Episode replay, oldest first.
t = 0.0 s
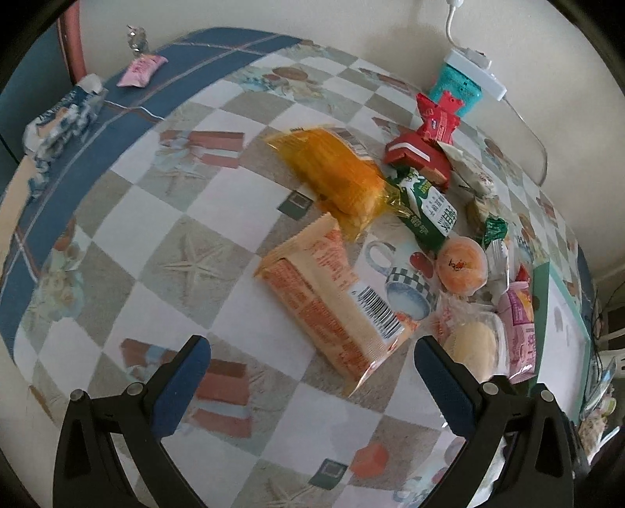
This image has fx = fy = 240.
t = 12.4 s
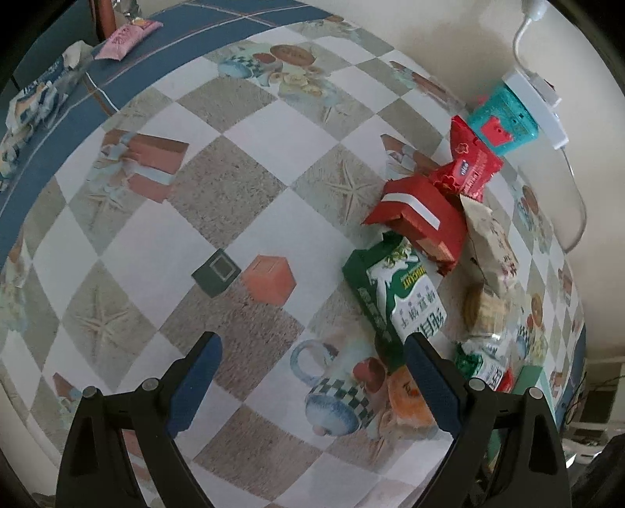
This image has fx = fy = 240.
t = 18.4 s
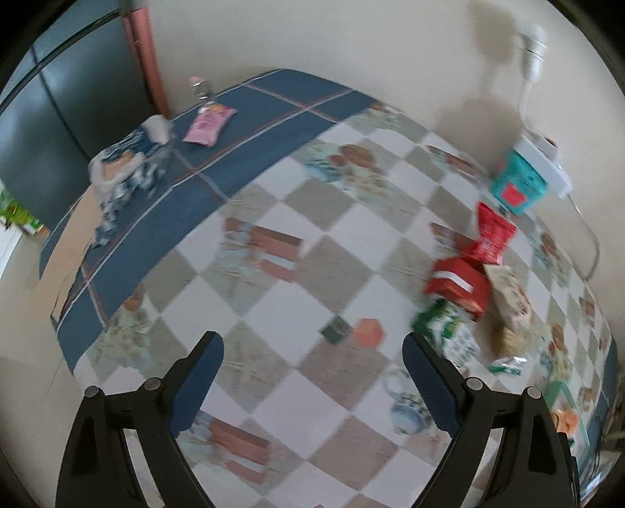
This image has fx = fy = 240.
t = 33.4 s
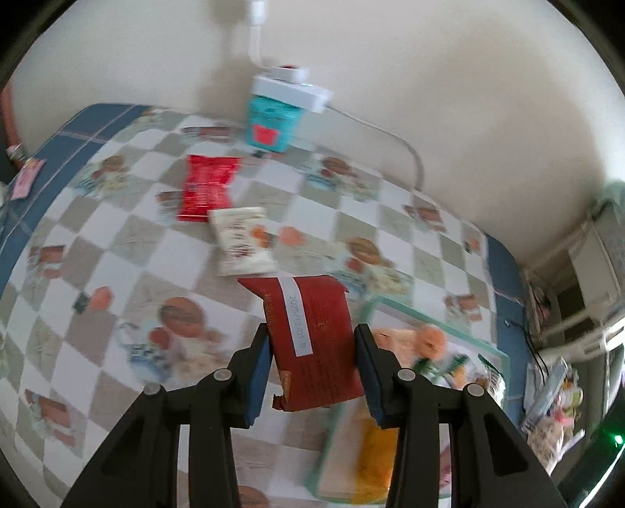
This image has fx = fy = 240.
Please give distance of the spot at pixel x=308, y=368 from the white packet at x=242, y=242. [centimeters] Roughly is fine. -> 19 centimeters
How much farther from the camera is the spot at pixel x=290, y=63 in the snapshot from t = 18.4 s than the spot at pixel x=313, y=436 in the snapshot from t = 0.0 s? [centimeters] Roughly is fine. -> 30 centimeters
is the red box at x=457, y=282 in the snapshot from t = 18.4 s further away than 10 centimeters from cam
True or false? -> true
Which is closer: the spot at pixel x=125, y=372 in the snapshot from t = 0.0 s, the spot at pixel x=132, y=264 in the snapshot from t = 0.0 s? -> the spot at pixel x=125, y=372 in the snapshot from t = 0.0 s
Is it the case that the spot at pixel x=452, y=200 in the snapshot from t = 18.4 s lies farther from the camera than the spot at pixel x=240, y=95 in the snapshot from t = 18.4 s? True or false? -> false
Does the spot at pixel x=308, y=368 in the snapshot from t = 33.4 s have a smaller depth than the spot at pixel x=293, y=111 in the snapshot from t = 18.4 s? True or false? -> true
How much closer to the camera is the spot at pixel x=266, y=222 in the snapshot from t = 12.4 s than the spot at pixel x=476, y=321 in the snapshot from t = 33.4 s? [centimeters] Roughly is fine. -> 19 centimeters
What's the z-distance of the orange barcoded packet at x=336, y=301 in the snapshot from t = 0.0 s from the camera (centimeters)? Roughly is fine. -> 13 centimeters
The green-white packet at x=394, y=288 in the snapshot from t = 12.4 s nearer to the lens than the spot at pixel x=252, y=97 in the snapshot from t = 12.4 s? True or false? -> true
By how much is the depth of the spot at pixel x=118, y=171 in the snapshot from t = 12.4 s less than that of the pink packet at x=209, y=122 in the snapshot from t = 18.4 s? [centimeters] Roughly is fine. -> 17 centimeters
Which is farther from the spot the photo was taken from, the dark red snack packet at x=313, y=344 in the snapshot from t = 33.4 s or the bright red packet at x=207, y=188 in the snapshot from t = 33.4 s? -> the bright red packet
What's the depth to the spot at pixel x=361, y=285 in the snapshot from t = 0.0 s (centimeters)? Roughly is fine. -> 13 centimeters
